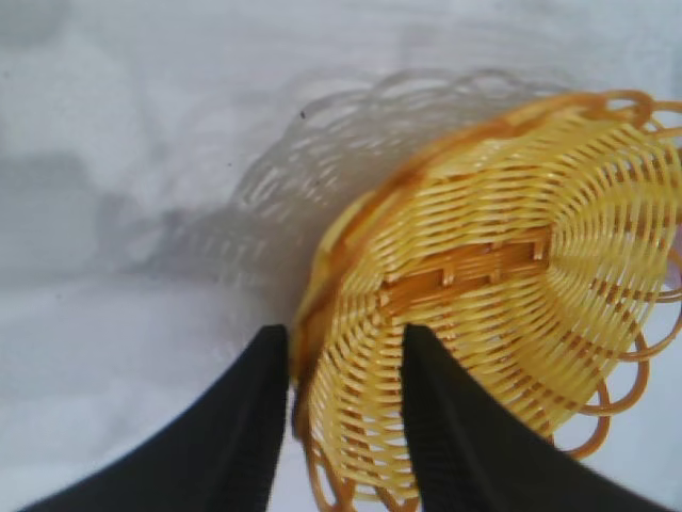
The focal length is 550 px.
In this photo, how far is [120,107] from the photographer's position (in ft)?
0.448

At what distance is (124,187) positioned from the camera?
0.465 ft

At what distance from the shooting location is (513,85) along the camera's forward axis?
19.7 cm

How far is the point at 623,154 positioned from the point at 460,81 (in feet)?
0.209

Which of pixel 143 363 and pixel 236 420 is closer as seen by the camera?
pixel 236 420

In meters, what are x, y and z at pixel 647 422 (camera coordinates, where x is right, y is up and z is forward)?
(0.181, -0.109, 0.336)

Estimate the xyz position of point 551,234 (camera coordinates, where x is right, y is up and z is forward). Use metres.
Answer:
(0.073, 0.003, 0.198)

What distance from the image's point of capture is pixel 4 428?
140 mm

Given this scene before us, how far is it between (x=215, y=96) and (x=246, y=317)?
0.218ft

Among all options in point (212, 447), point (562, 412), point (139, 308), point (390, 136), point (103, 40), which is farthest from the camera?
point (562, 412)

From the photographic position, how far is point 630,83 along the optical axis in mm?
233

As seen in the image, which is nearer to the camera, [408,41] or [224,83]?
[224,83]

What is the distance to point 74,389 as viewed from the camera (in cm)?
14.7

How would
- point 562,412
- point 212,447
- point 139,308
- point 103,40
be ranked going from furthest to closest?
point 562,412
point 139,308
point 103,40
point 212,447

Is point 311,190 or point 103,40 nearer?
point 103,40

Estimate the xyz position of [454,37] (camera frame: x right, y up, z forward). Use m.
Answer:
(0.035, 0.066, 0.179)

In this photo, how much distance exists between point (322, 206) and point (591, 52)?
5.03 inches

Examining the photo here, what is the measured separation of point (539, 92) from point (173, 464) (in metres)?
0.184

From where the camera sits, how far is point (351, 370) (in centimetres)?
17.0

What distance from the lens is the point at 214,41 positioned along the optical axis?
0.476 feet

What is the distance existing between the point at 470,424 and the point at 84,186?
107 millimetres

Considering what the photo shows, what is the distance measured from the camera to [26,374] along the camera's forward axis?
0.140 metres

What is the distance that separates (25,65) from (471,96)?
13.1 centimetres
